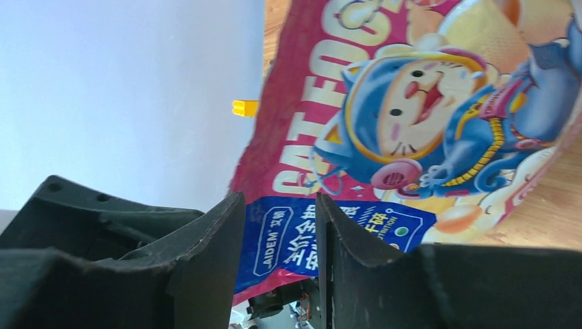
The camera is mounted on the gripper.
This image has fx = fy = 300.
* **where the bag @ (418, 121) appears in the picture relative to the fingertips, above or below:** above
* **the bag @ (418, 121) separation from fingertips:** 10.4 cm
